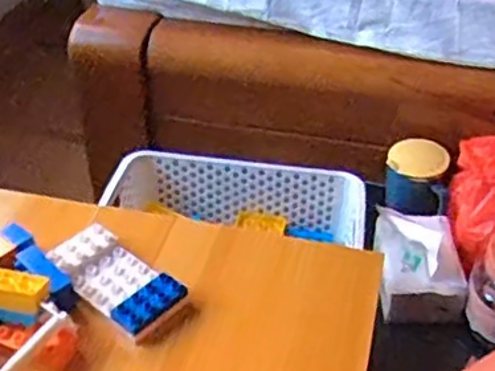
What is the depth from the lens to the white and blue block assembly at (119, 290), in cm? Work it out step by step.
Edges: (69, 238), (168, 320)
Actual size parallel to the image plane ≈ 11.6 cm
Size in pixels = √((168 - 69)² + (320 - 238)²) = 129 px
Focal length ≈ 740 px
Depth = focal length · actual size / size in pixels = 740 · 11.6 / 129 = 66.5 cm
